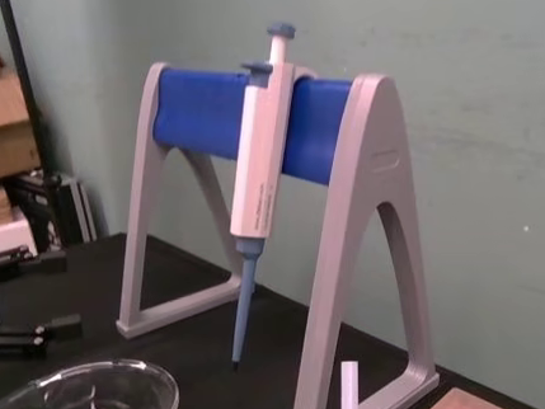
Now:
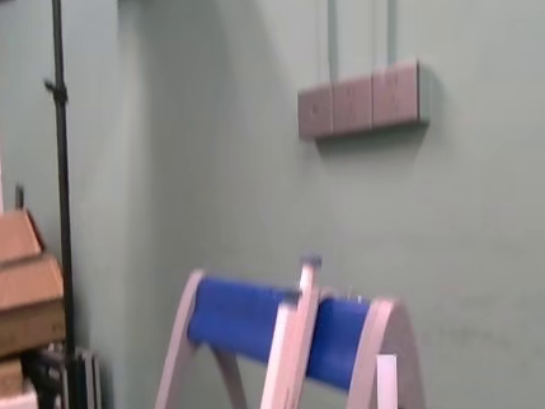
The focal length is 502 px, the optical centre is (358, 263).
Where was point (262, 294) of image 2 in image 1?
[229, 81]
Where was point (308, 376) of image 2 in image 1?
[284, 171]
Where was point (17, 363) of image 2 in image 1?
[1, 190]
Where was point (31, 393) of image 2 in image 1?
[21, 219]
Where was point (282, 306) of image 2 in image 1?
[250, 85]
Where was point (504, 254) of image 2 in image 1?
[513, 49]
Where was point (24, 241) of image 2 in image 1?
out of view
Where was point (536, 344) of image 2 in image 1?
[539, 153]
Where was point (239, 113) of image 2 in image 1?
out of view
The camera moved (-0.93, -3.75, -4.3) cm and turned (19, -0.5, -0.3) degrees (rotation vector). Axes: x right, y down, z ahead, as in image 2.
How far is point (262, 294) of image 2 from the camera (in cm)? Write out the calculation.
Same point in image 1: (229, 81)
Lens distortion: small
Without the rotation = (229, 81) rotated by (-19, 0.5, 0.3) degrees = (242, 254)
Shift in y = 254 - 294 = -40 px
Pixels from centre = 254 - 263 = -9 px
Depth = (focal length · move down - pixels from centre · move ahead) / shift = (502 · (-3.75) - (-9) · (-4.3)) / (-40) = (-1882.5 - 38.7) / (-40) = -1921.2 / (-40) = 48.0 cm
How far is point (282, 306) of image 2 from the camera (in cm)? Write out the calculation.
Same point in image 1: (250, 85)
Lens distortion: small
Without the rotation = (250, 85) rotated by (-19, 0.5, 0.3) degrees = (261, 258)
Shift in y = 258 - 306 = -48 px
Pixels from centre = 258 - 263 = -5 px
Depth = (focal length · move down - pixels from centre · move ahead) / shift = (502 · (-3.75) - (-5) · (-4.3)) / (-48) = (-1882.5 - 21.5) / (-48) = -1904 / (-48) = 39.7 cm
